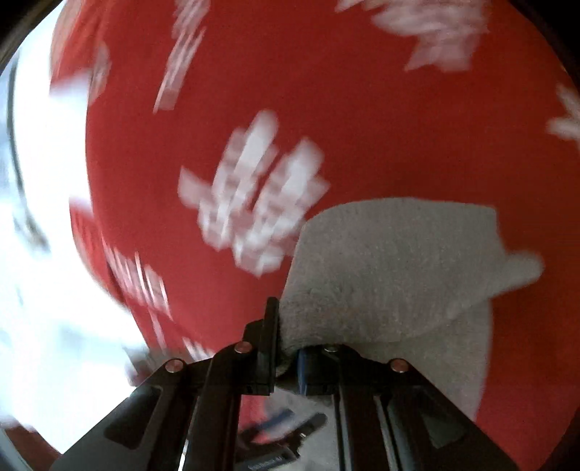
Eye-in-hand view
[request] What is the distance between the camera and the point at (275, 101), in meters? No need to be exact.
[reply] The point at (275, 101) lies at roughly 0.20 meters from the camera.
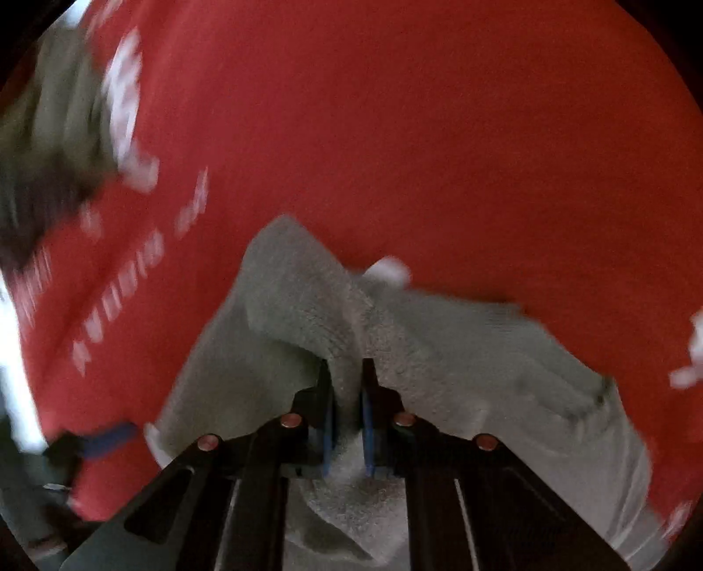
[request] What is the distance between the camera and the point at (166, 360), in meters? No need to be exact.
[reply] The point at (166, 360) lies at roughly 0.17 meters from the camera.
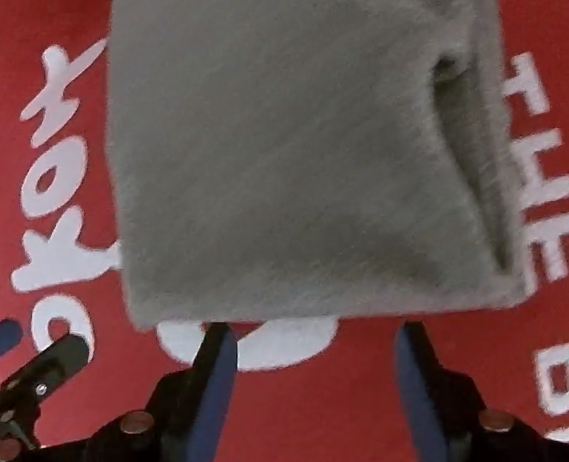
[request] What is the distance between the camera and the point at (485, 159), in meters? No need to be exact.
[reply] The point at (485, 159) lies at roughly 0.15 meters from the camera.
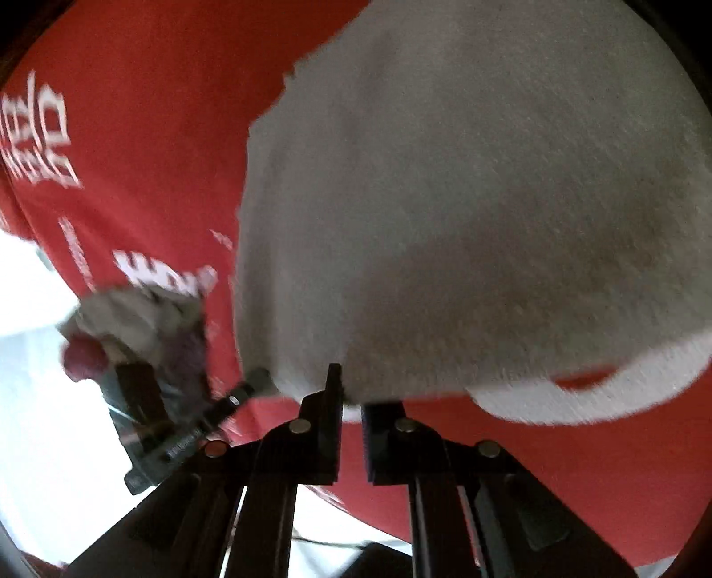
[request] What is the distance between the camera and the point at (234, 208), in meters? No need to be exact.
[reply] The point at (234, 208) lies at roughly 0.40 meters from the camera.
